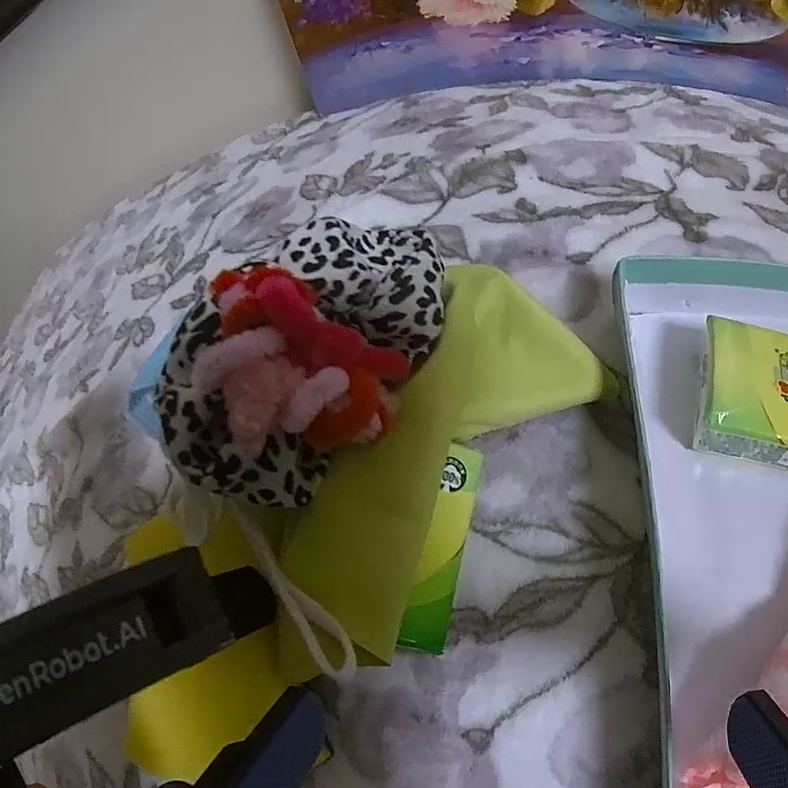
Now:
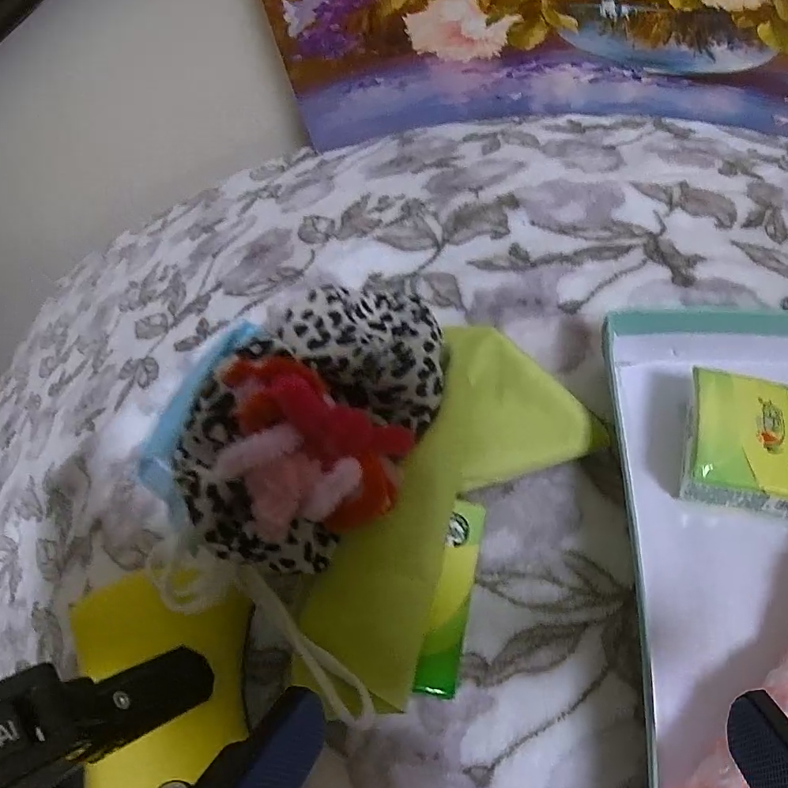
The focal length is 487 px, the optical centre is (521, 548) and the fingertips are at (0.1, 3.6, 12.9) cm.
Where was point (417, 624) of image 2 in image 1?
[406, 569]
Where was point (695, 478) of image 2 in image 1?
[711, 425]
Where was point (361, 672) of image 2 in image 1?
[345, 620]
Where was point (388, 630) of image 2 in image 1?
[375, 574]
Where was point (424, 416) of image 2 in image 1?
[422, 347]
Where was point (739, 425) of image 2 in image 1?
[756, 374]
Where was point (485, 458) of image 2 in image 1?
[488, 401]
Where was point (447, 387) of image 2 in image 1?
[449, 321]
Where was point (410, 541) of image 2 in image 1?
[402, 478]
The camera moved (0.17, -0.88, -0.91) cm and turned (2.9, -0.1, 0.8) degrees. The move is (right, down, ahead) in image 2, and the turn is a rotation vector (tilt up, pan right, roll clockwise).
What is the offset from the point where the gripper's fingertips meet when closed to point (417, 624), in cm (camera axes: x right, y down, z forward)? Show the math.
Same point in image 1: (406, 569)
Lens distortion: small
Corrected for the turn = (406, 569) rotated by (-2.9, 0.1, -0.8) degrees = (407, 595)
Disparity in y = 595 - 624 = -29 px
Pixels from centre = 595 - 548 = 47 px
Depth = (focal length * move down - pixels from centre * move ahead) / disparity = (487 * (-0.88) - 47 * (-0.91)) / (-29) = (-428.56 - (-42.77)) / (-29) = -385.79 / (-29) = 13.3 cm
Right of the camera = (x - centre x) * depth / focal length = (417 - 521) * 13.3 / 487 = -2.8 cm
Down from the camera = (y - centre y) * depth / focal length = (624 - 548) * 13.3 / 487 = 2.1 cm
From the fingertips = (right, down, depth) - fingertips = (-2.8, 2.1, 13.3) - (0.1, 3.6, 12.9) = (-2.9, -1.5, 0.4) cm
Between the fingers? maybe
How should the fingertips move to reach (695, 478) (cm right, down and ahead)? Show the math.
Same point in image 1: (711, 425)
Lens distortion: too large to triangulate
Estimated depth ~ 14.5 cm
Right of the camera ~ 5.5 cm
Down from the camera ~ -2.2 cm
From the fingertips = (right, down, depth) - fingertips = (5.5, -2.2, 14.5) - (0.1, 3.6, 12.9) = (5.4, -5.8, 1.6) cm
Between the fingers? no
